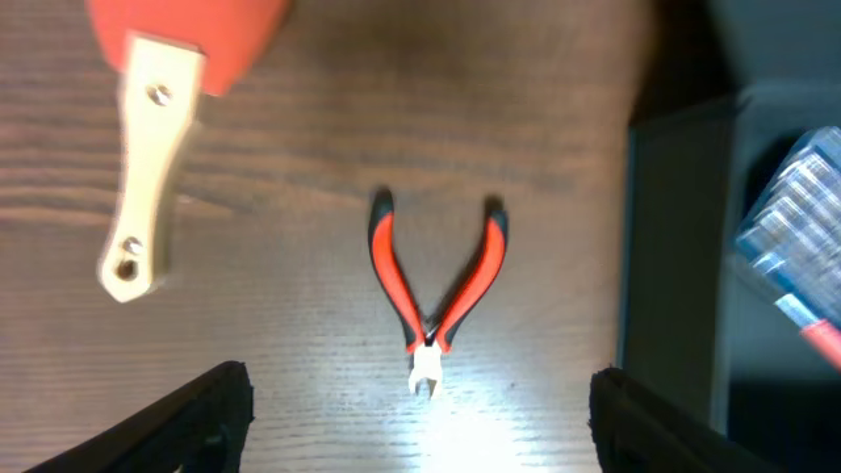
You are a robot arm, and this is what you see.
Suppose a robot must pull the orange scraper at x=181, y=45, not push it, so it lines up with the image centre. Which side of the orange scraper at x=181, y=45 should the gripper hold, right or left?
A: right
B: left
-> A
After a quarter turn clockwise, is the pliers at x=427, y=342 above or below the orange scraper at x=181, y=45?
A: below
B: above
-> A
Reading the photo row by row from the bottom, which of the pliers at x=427, y=342 or the orange scraper at x=181, y=45 would you reach first?
A: the pliers
B: the orange scraper
-> A
